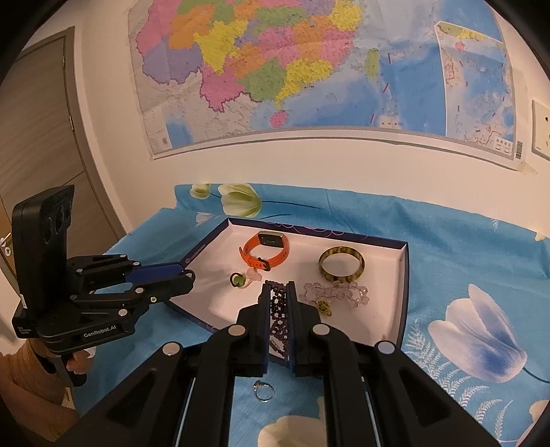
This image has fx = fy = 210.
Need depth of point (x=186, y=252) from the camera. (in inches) Point (x=186, y=252) sits 14.0 inches from the camera.
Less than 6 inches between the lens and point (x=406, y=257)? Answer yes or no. No.
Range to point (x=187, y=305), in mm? In camera coordinates, point (x=187, y=305) has a depth of 260 millimetres.
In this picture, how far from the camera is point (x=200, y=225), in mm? In camera coordinates, point (x=200, y=225) has a depth of 422 millimetres.
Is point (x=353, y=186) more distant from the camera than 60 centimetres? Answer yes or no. No.
